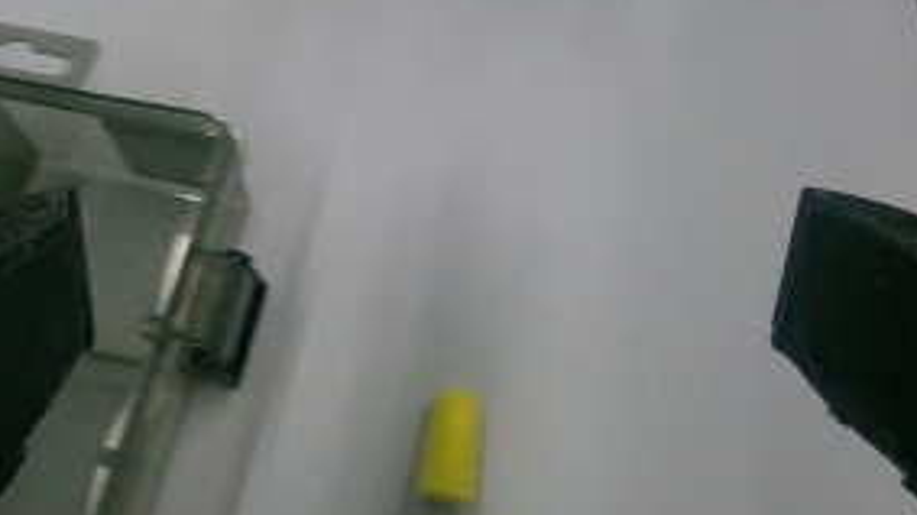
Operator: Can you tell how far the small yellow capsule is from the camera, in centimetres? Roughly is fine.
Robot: roughly 16 centimetres
